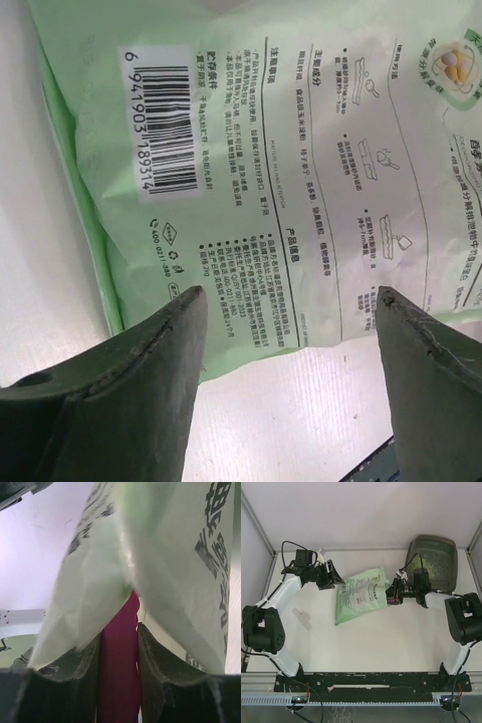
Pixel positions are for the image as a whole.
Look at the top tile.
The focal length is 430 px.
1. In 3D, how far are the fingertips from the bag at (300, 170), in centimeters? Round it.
Approx. 10 cm.
